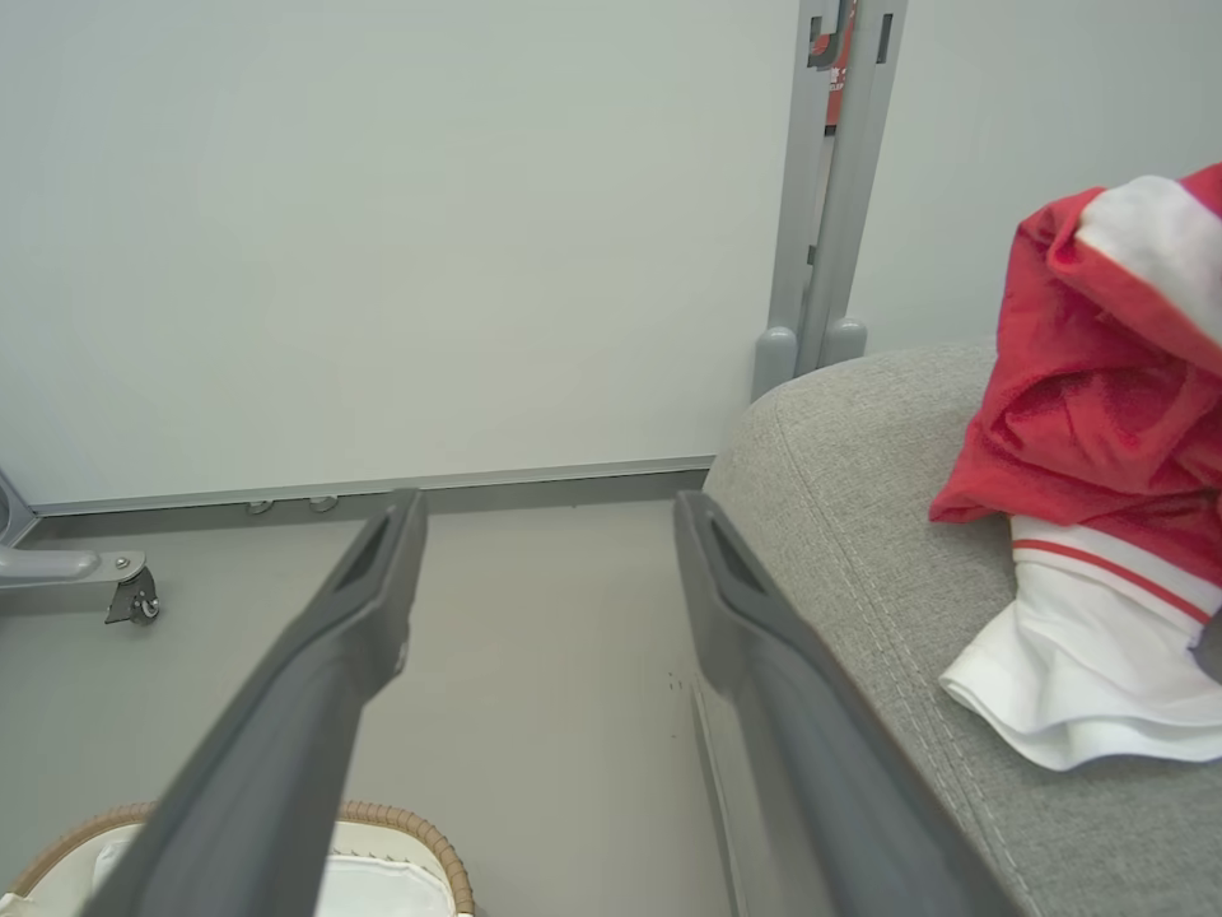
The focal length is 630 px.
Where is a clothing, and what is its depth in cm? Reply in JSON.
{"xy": [1138, 420], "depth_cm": 18.1}
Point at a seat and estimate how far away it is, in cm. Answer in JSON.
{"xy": [858, 510], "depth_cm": 28.4}
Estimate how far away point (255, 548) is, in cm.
81.4
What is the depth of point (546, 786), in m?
0.524
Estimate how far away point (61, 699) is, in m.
0.657
